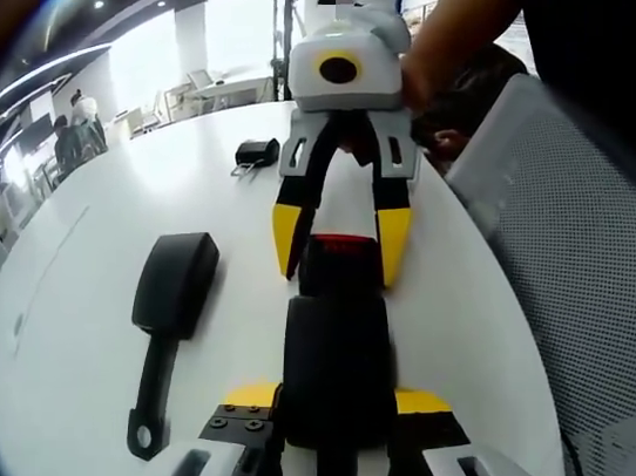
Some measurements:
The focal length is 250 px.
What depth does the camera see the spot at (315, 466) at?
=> approx. 0.082 m
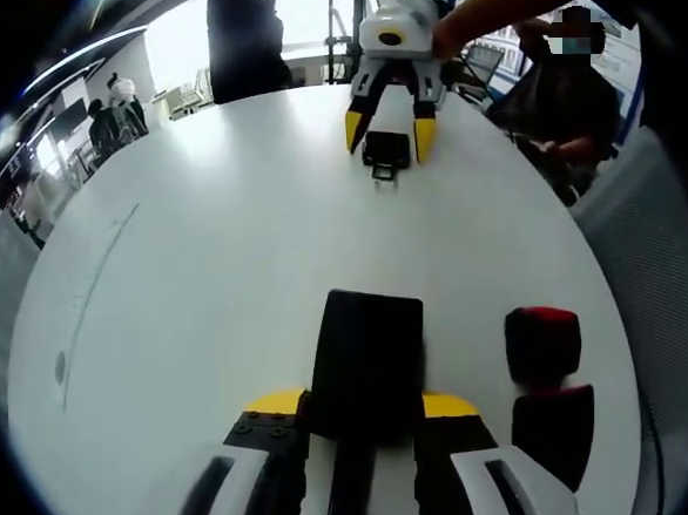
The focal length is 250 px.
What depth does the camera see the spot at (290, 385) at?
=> approx. 0.124 m
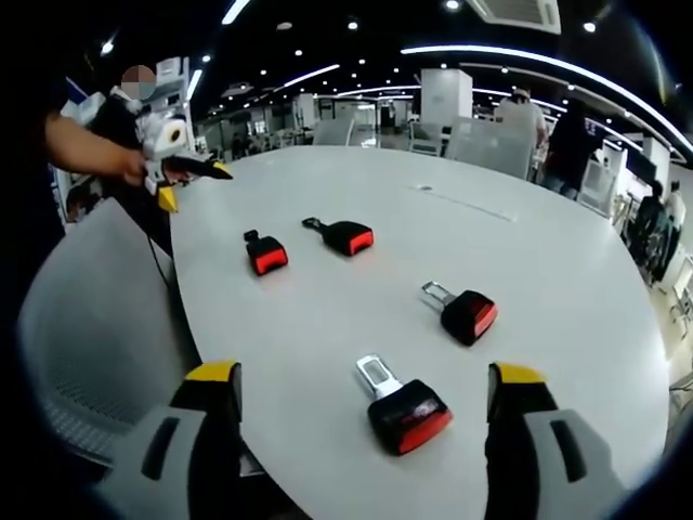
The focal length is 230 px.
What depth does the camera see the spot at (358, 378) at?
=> approx. 0.179 m
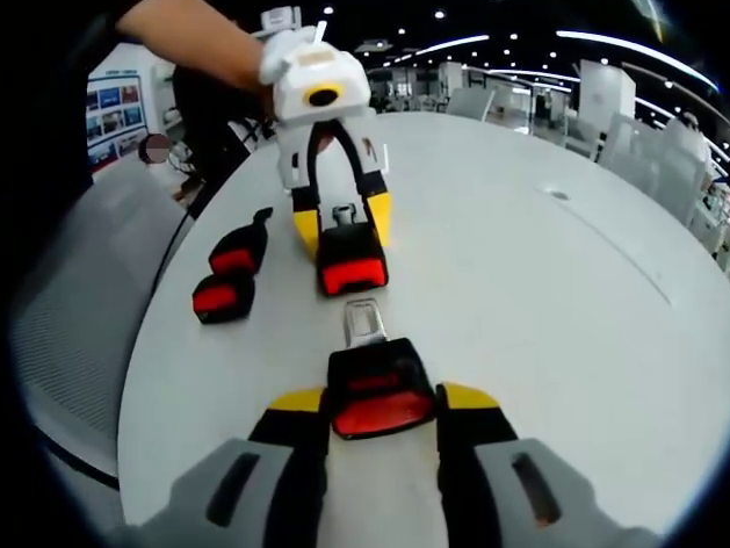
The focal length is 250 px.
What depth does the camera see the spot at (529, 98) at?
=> approx. 3.702 m
